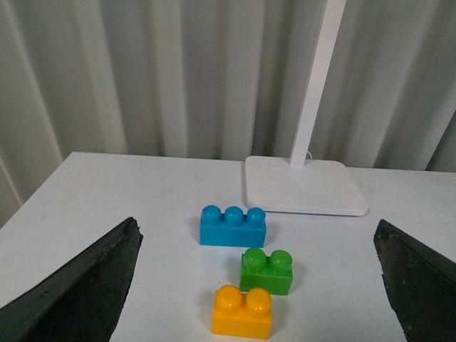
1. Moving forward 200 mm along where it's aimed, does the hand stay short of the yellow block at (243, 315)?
No
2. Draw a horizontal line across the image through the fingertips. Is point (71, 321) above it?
No
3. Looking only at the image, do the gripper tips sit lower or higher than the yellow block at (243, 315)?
Higher
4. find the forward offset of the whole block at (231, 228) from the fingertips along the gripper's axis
23.4 cm
